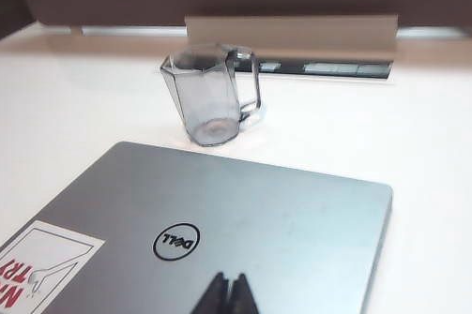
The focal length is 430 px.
Q1. Is the cup at [198, 74] left or right of the gripper, and by how much, in cm?
A1. left by 7.6 centimetres

Q2. left or right for the laptop at [109, 271]
A2. left

